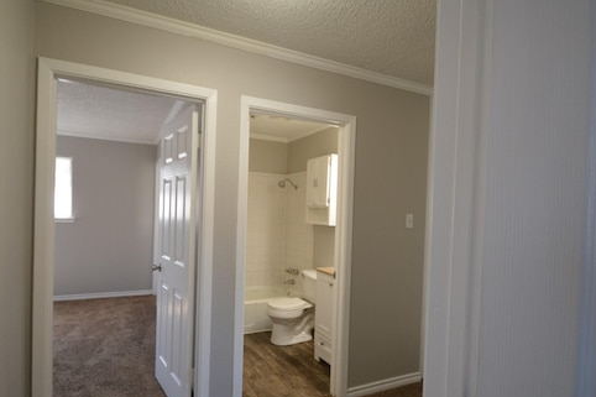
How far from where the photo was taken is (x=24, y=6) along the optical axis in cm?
148

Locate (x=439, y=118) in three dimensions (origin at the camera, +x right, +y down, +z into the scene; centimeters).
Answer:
(22, -12, 54)

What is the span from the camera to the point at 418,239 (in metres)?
2.82

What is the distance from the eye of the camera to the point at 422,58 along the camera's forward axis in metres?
2.34

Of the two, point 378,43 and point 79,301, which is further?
point 79,301

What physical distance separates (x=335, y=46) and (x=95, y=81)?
1.40 meters

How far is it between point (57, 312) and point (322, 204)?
3.69 metres

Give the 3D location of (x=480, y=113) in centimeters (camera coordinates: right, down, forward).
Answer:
(25, -12, 48)

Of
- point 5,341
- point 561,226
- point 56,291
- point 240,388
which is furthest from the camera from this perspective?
point 56,291

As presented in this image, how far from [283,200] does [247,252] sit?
90 centimetres

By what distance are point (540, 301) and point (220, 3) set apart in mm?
1868

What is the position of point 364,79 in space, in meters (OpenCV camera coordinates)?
(0.49, -0.88, 2.57)

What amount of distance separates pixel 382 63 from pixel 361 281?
157 centimetres

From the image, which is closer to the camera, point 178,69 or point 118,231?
point 178,69

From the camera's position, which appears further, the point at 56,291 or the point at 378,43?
the point at 56,291

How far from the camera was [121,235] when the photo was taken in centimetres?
510

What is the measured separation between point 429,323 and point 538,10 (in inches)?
17.4

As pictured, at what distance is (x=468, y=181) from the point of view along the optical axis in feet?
1.60

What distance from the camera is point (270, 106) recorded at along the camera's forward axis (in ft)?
7.16

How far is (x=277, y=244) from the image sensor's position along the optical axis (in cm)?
473

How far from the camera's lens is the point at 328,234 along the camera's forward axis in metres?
4.02

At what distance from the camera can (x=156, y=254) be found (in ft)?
16.5

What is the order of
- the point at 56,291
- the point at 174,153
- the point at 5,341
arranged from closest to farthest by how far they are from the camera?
the point at 5,341 < the point at 174,153 < the point at 56,291
